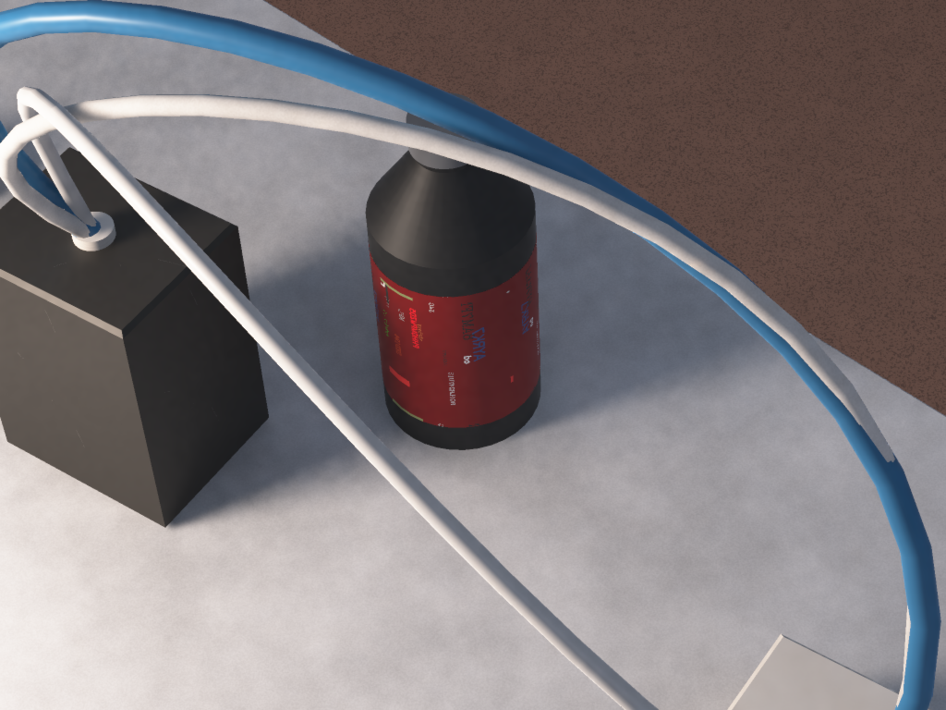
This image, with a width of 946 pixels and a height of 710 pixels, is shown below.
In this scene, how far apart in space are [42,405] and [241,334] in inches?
3.47

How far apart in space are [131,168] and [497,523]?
0.933 ft

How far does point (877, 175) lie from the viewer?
6.558 ft

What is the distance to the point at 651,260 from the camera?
108.5cm

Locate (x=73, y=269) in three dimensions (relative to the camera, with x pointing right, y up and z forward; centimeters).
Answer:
(-15.7, 3.4, 92.6)

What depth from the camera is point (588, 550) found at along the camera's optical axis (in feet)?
3.197

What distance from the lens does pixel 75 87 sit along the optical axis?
3.881ft

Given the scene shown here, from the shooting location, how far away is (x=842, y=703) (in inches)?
34.24

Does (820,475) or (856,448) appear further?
(820,475)

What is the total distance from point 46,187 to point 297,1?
1305mm

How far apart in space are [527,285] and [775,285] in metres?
0.980

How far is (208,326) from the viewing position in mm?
953

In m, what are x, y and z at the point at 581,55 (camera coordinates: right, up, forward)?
(0.098, 0.269, 2.118)

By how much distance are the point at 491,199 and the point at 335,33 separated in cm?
125.1

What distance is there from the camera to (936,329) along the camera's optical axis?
1878 millimetres

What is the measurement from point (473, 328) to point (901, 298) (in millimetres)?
1007

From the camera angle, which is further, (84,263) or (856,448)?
(84,263)

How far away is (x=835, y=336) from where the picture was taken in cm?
187.8

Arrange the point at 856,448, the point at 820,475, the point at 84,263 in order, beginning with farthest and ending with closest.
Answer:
the point at 820,475 → the point at 84,263 → the point at 856,448

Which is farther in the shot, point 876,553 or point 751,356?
point 751,356

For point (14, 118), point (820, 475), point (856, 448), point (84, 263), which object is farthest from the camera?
point (14, 118)

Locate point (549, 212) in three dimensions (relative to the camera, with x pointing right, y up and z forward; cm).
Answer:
(3.6, 6.7, 110.9)

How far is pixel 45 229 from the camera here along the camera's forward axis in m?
0.941
